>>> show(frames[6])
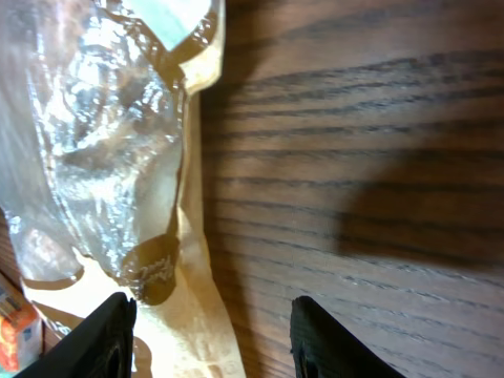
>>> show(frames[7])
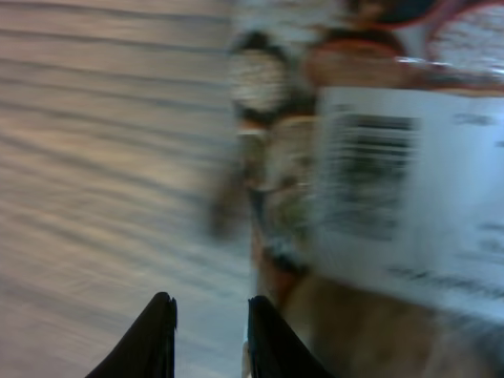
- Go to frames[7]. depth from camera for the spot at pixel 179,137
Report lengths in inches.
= 4.0
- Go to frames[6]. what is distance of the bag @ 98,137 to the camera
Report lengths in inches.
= 3.5
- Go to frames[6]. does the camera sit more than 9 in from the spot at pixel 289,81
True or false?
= false
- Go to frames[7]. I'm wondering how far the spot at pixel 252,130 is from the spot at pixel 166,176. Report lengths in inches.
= 1.2
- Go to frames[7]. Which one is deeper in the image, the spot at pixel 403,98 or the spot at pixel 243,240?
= spot at pixel 243,240
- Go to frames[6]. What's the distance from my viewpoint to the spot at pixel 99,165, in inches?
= 3.5
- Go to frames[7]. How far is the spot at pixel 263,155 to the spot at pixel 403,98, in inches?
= 1.5
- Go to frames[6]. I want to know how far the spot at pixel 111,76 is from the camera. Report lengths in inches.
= 3.3
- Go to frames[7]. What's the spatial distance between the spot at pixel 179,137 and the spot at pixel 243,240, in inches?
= 1.5
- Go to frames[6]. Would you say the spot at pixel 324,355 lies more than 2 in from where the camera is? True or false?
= true
